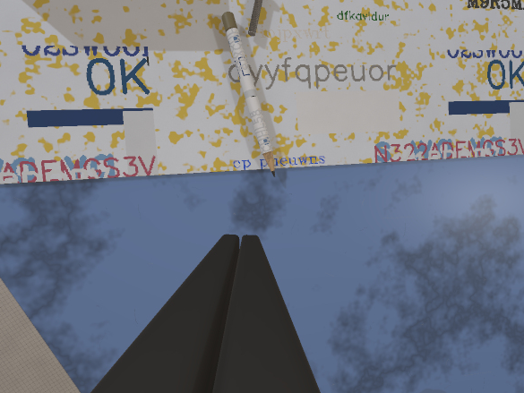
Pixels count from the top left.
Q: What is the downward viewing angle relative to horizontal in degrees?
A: 82
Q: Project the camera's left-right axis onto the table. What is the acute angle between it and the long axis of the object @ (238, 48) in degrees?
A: 73
